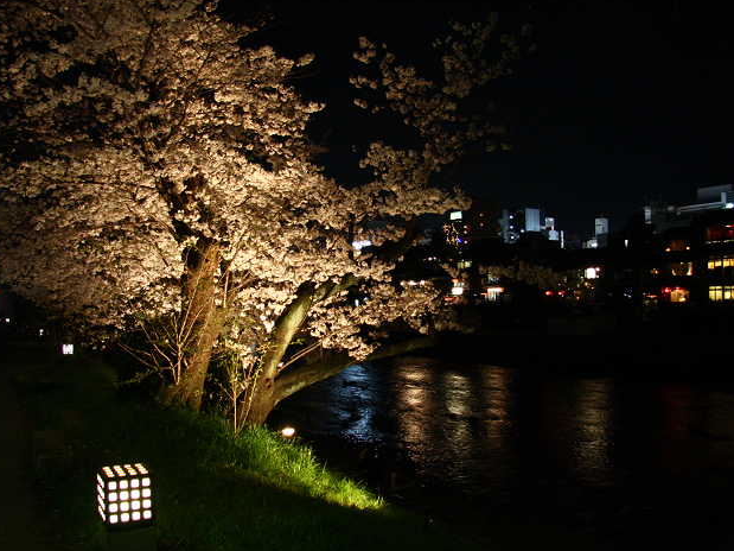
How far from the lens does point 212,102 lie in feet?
35.5

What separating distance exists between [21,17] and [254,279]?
618 centimetres

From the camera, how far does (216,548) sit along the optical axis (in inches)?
172

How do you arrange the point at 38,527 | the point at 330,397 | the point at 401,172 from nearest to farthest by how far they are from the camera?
the point at 38,527 → the point at 401,172 → the point at 330,397

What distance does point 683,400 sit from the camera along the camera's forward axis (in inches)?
1000

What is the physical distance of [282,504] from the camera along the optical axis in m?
5.58

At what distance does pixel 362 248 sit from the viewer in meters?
12.8

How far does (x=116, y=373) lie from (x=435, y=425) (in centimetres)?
1235

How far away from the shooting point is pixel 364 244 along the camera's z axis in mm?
12876

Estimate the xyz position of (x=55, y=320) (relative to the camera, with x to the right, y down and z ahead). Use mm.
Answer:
(-11580, 1650, 19830)

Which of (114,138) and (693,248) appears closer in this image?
(114,138)

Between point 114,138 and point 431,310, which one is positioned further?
point 431,310

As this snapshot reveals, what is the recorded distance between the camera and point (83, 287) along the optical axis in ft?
43.7

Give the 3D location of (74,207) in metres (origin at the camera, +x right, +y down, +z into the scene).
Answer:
(-5.88, -1.37, 10.76)

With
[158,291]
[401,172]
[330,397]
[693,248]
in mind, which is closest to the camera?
[158,291]

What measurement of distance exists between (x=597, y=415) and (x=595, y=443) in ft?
15.9

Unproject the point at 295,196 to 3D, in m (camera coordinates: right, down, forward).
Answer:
(-1.47, -1.62, 11.13)

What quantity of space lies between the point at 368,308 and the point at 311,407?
44.5ft

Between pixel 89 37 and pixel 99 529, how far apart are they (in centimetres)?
822

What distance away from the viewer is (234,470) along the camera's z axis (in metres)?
6.51

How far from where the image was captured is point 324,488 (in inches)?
285

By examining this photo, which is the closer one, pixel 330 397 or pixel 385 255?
pixel 385 255

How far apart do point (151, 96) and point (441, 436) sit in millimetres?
14722
